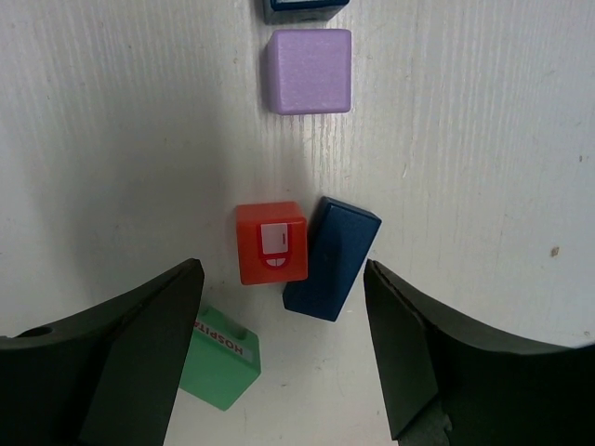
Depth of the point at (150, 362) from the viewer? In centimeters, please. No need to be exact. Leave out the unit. 10
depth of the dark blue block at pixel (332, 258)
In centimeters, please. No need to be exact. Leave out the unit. 18
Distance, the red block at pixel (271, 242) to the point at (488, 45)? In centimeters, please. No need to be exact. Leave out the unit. 14
